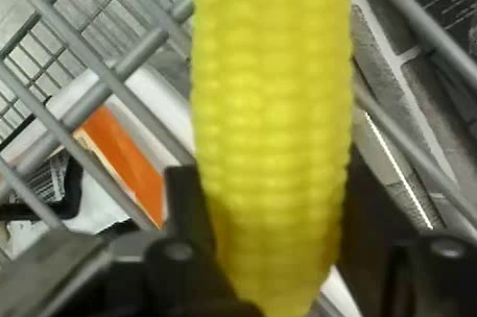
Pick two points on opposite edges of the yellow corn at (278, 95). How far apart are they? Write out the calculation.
Real size ~ 3.2 cm
Opposite edges: (190, 101), (353, 91)
Apparent size = sqrt((353 - 190)**2 + (101 - 91)**2) = 163 px
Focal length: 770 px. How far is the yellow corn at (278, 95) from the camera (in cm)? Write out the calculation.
Distance from the camera = focal length * real size / apparent size = 770 * 3.2 / 163 = 15.1 cm
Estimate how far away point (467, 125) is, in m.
0.664
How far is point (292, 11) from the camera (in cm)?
14.4
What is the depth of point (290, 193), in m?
0.149
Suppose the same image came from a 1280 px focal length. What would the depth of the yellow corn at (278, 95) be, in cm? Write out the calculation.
Distance from the camera = focal length * real size / apparent size = 1280 * 3.2 / 163 = 25.1 cm
